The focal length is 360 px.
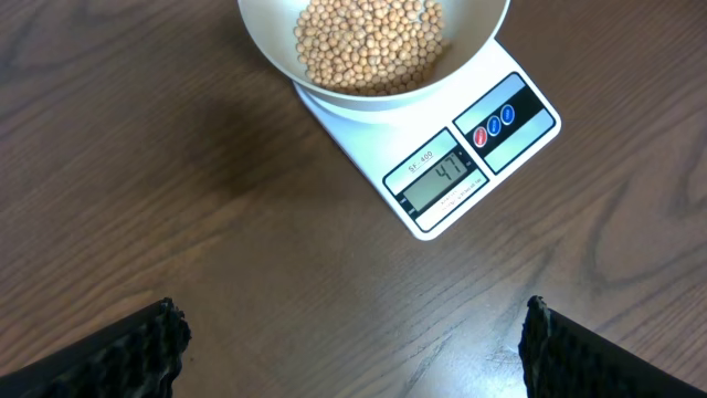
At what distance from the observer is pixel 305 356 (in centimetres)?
28.7

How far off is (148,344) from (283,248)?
0.712ft

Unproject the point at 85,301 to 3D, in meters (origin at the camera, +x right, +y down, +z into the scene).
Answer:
(-0.231, 0.087, 0.302)

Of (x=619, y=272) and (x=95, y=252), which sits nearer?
(x=619, y=272)

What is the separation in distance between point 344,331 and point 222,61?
25.9 cm

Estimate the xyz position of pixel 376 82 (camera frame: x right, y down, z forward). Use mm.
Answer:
(14, -88, 270)

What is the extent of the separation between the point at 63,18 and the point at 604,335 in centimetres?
55.2

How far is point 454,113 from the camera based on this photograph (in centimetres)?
28.8

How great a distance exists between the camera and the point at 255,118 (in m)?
0.32

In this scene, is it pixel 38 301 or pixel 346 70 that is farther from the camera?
pixel 38 301

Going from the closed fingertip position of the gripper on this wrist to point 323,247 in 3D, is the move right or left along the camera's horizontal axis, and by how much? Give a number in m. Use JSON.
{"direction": "left", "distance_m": 0.027}

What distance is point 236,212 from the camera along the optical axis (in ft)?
1.00

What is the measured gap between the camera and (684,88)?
0.30 m

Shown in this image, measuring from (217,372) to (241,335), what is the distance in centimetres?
3.5

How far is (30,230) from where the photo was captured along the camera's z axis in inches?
12.27

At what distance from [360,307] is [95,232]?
238mm

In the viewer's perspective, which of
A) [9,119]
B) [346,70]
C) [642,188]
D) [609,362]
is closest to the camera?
[609,362]

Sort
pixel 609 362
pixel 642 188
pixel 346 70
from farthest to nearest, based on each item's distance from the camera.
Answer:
1. pixel 642 188
2. pixel 346 70
3. pixel 609 362

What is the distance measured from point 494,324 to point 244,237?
216 millimetres

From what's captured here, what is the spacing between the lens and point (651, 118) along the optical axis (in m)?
0.30

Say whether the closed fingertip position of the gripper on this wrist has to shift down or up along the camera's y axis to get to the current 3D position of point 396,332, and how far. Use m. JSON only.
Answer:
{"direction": "down", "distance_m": 0.073}

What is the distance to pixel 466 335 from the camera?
0.932ft

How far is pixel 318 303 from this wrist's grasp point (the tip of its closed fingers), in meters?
0.21

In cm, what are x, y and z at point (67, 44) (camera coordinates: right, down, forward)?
(-27.1, -14.4, 33.3)

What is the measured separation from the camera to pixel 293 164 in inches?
12.14

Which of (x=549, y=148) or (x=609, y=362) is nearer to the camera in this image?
(x=609, y=362)

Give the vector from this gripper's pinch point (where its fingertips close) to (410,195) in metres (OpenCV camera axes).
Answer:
(0.043, -0.037, 0.188)
